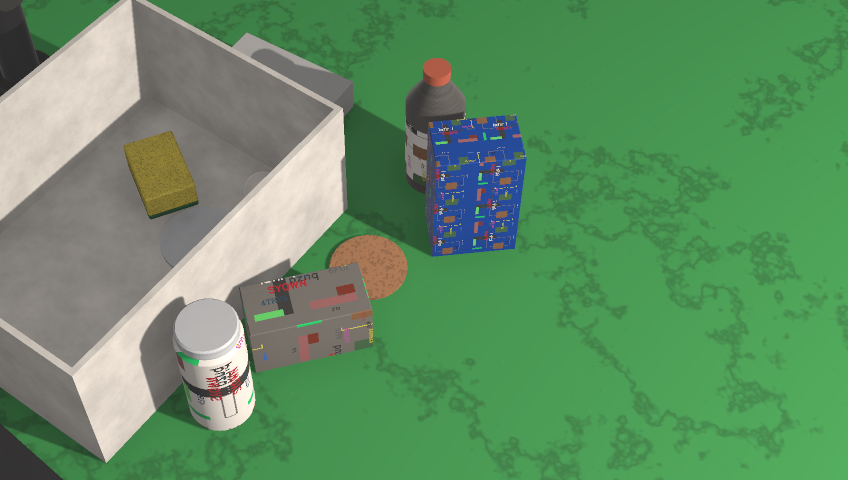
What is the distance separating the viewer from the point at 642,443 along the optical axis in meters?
1.306

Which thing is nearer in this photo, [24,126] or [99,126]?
[24,126]

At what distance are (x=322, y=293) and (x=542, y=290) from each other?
10.02 inches

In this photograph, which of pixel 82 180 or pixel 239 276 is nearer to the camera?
pixel 239 276

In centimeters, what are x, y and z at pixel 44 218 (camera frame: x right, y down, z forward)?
(-43.2, -2.4, 145.8)

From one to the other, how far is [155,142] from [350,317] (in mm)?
348

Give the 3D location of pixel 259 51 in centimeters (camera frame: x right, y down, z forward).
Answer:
(-20.1, -23.0, 156.5)

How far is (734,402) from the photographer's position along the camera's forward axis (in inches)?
52.61

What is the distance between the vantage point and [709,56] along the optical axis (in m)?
1.637

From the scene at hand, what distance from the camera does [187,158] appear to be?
59.64 inches

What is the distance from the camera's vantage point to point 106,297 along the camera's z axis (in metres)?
1.395

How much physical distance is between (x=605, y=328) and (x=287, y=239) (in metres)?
0.358

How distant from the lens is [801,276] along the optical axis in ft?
4.706

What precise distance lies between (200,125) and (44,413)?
416 mm

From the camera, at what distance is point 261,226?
131.6cm

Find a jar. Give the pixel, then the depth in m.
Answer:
(214,364), 1.198 m

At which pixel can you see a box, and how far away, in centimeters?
(307, 316), 130.3 centimeters

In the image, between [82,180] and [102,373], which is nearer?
[102,373]

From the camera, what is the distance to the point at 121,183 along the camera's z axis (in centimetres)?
149.0
